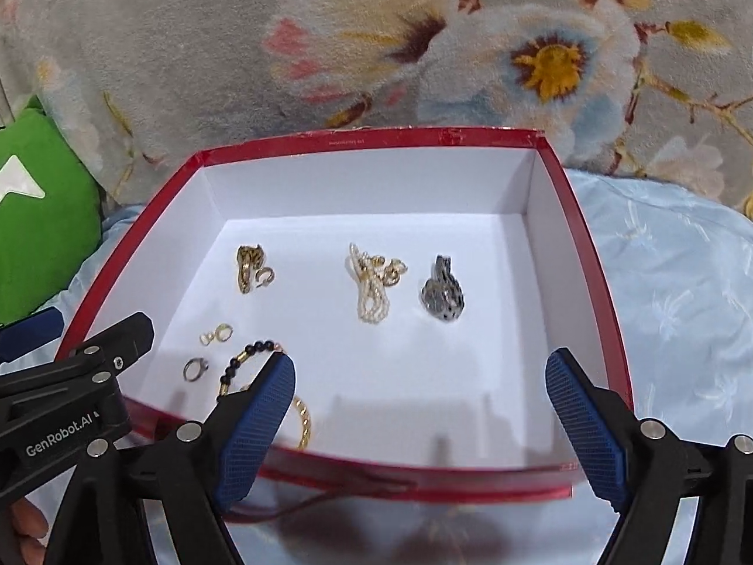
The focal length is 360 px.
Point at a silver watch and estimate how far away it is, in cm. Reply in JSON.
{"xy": [444, 293], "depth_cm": 25.4}
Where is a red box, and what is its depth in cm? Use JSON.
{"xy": [589, 243], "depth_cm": 18.2}
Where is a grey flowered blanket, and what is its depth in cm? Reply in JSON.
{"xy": [478, 14], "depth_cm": 24.7}
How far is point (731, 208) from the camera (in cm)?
32.9
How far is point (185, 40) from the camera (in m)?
0.245
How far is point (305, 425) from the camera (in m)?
0.206
